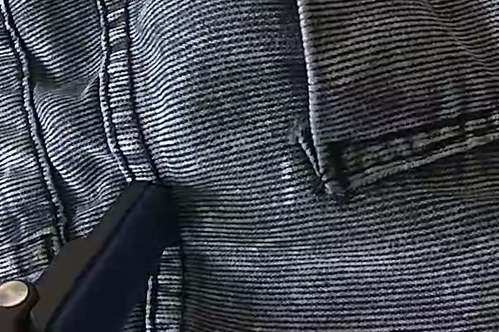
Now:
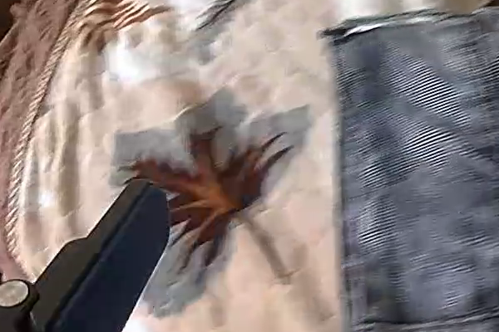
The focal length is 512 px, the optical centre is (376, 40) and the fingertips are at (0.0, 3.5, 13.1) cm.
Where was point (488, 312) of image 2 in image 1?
[14, 240]
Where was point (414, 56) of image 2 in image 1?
out of view
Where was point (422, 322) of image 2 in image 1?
out of view
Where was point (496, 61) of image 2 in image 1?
out of view
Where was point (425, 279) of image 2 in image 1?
out of view
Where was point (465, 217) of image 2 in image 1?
out of view
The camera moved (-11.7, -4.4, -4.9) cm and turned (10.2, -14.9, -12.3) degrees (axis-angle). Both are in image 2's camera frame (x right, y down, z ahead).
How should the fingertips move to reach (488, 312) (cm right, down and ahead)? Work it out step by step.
Match in image 1: (14, 240)
Lens distortion: too large to triangulate
Depth by eye ~ 16.0 cm
Right of the camera ~ 4.0 cm
Down from the camera ~ 9.7 cm
From the fingertips = (right, down, depth) - fingertips = (4.0, 9.7, 16.0) - (0.0, 3.5, 13.1) = (4.0, 6.2, 2.9) cm
Would closing now pinch that exact spot? no
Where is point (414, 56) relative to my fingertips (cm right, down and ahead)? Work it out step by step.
Match in image 1: out of view, so can't triangulate
Depth by eye ~ 22.3 cm
Right of the camera = (x - centre x) * depth / focal length = (414 - 376) * 22.3 / 512 = 1.7 cm
Down from the camera = (y - centre y) * depth / focal length = (56 - 40) * 22.3 / 512 = 0.7 cm
From the fingertips = (right, down, depth) - fingertips = (1.7, 0.7, 22.3) - (0.0, 3.5, 13.1) = (1.7, -2.8, 9.2) cm
Would closing now pinch that exact spot? no
